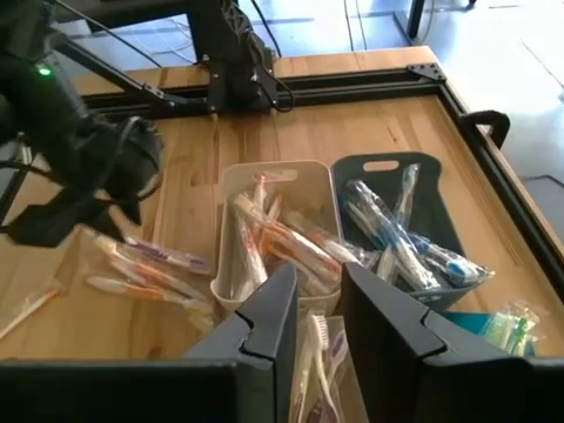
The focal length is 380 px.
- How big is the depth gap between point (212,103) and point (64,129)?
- 36.7 centimeters
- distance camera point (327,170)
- 48.2 centimeters
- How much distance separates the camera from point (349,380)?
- 34.3 centimeters
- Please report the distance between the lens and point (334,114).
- 68.8 centimeters
